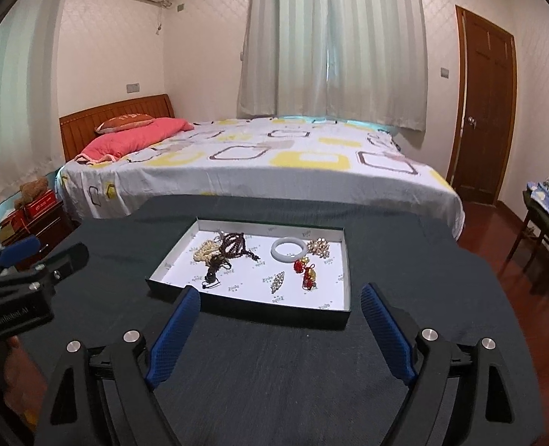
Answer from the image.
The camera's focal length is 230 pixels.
Q1. Find out if the spot at (369, 226) is farther than 100 centimeters from the camera
A1. No

Q2. Find out if the spot at (408, 212) is farther than 79 centimeters from the camera
A2. No

Q3. Find out if the spot at (252, 288) is farther than 78 centimeters from the camera
A3. No

Q4. Find out if the spot at (96, 133) is farther than 57 centimeters from the camera
A4. Yes

Q5. Find out if the spot at (247, 113) is farther than 310 centimeters from the camera
A5. No

Q6. Find out if the spot at (379, 392) is farther than 10 centimeters from the camera
A6. Yes

